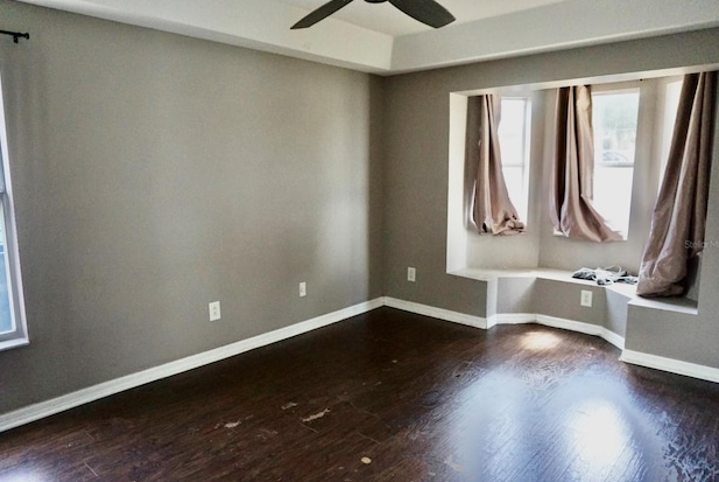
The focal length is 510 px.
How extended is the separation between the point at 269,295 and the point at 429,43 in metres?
2.42

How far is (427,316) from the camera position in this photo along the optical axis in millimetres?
4720

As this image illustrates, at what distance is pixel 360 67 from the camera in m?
4.29

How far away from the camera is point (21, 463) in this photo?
2.37 meters

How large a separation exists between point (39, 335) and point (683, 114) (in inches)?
172

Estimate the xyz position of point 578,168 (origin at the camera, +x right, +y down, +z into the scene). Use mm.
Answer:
(1901, -627, 4406)

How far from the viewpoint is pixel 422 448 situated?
8.31 feet

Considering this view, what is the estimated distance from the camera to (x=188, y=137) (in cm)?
332

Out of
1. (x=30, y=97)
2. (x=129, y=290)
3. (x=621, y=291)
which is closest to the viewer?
(x=30, y=97)

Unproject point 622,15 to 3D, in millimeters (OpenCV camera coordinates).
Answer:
(1668, -1425, 3223)

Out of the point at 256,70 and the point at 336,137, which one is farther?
the point at 336,137

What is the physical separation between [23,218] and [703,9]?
13.1ft

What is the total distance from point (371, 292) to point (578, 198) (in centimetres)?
206

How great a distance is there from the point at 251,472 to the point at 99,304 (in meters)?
1.42

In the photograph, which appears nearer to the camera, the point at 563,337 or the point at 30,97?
the point at 30,97

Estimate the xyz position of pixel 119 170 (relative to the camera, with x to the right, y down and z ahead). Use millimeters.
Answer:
(-1432, -417, 3004)

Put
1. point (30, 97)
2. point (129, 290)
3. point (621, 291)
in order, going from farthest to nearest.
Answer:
point (621, 291)
point (129, 290)
point (30, 97)

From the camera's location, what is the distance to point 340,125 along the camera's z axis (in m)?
4.40

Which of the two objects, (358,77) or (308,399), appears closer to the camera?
(308,399)

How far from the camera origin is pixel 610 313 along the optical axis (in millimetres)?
4009

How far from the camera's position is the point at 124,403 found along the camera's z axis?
2966mm

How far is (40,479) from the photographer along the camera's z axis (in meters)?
2.26

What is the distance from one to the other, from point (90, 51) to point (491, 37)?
272 centimetres
